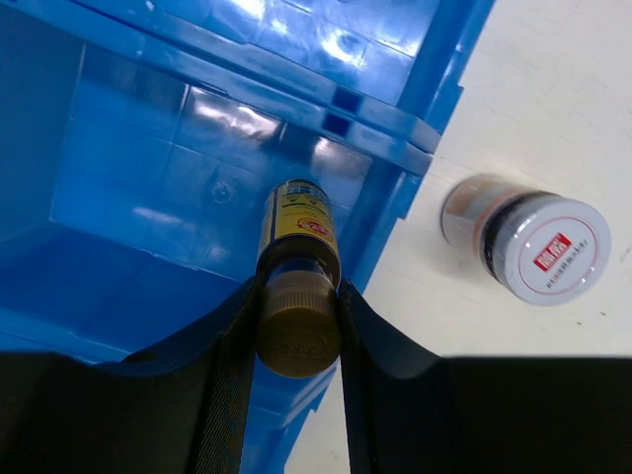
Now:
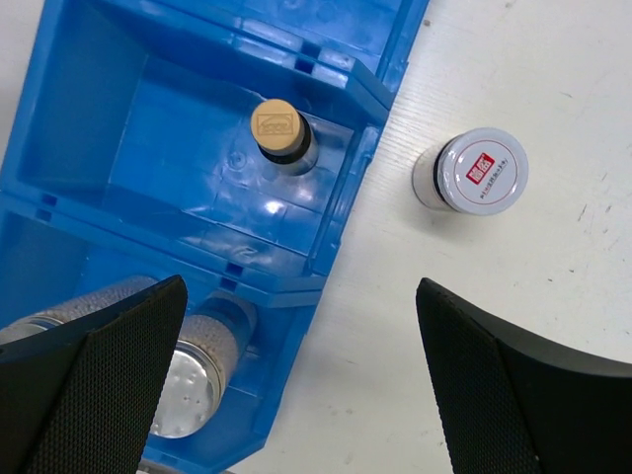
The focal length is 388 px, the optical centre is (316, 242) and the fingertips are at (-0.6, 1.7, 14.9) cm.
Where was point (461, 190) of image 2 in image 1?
[524, 278]
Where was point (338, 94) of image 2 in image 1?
[378, 156]
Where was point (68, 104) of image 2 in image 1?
out of view
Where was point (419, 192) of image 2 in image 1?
[449, 235]
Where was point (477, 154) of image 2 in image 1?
[551, 235]
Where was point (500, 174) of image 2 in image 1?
[575, 258]
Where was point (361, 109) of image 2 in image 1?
[404, 168]
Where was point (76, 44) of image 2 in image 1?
out of view
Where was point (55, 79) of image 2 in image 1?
out of view
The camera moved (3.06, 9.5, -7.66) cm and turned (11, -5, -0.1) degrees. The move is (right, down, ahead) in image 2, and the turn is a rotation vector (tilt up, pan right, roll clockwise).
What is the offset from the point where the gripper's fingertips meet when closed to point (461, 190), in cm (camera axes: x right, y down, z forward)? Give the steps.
In image 1: (524, 278)
Lens distortion: small
Corrected for the turn = (524, 278) rotated by (-11, 5, 0.1) degrees = (579, 360)
Parallax in y = 360 − 190 = 170 px
Pixels from centre = 360 − 242 = 118 px
Depth = (focal length × move down − pixels from centre × move ahead) ÷ parallax = (388 × 9.5 − 118 × (-7.66)) ÷ 170 = (3686 − (-903.88)) ÷ 170 = 4589.88 ÷ 170 = 27.0 cm
Right of the camera = (x − centre x) × depth ÷ focal length = (461 − 316) × 27.0 ÷ 388 = 10.1 cm
Down from the camera = (y − centre y) × depth ÷ focal length = (190 − 242) × 27.0 ÷ 388 = -3.6 cm
Offset = (right, down, depth) − fingertips = (10.1, -3.6, 27.0) − (-0.6, 1.7, 14.9) = (10.7, -5.3, 12.1) cm
Between the fingers? no
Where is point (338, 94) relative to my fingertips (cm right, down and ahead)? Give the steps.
In image 1: (378, 156)
Lens distortion: small
Corrected for the turn = (378, 156) rotated by (-11, 5, 0.1) degrees = (412, 231)
Parallax in y = 231 − 94 = 137 px
Pixels from centre = 231 − 242 = -11 px
Depth = (focal length × move down − pixels from centre × move ahead) ÷ parallax = (388 × 9.5 − (-11) × (-7.66)) ÷ 137 = (3686 − 84.26) ÷ 137 = 3601.74 ÷ 137 = 26.3 cm
Right of the camera = (x − centre x) × depth ÷ focal length = (338 − 316) × 26.3 ÷ 388 = 1.5 cm
Down from the camera = (y − centre y) × depth ÷ focal length = (94 − 242) × 26.3 ÷ 388 = -10.0 cm
Offset = (right, down, depth) − fingertips = (1.5, -10.0, 26.3) − (-0.6, 1.7, 14.9) = (2.1, -11.7, 11.4) cm
Between the fingers? no
